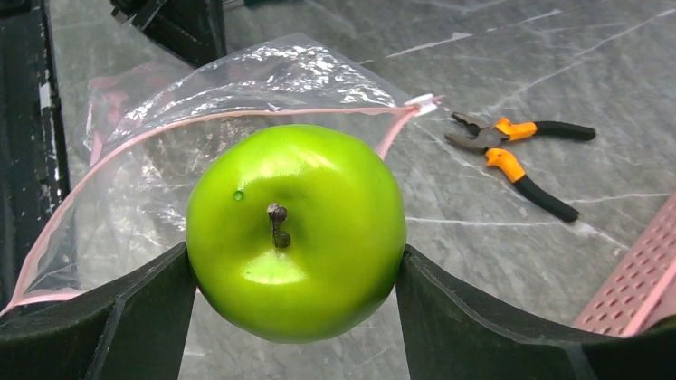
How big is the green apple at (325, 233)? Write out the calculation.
Real span ~ 7.0 cm
Edges: (186, 233), (405, 233)
Span in the image = 405 - 186 = 219 px
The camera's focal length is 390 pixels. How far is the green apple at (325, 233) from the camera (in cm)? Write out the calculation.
Distance from the camera = focal length * real span / span in the image = 390 * 7.0 / 219 = 12.5 cm
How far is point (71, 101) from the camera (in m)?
0.390
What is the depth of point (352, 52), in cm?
41.2
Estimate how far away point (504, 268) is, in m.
0.335
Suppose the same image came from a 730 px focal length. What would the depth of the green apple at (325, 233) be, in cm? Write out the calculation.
Distance from the camera = focal length * real span / span in the image = 730 * 7.0 / 219 = 23.3 cm
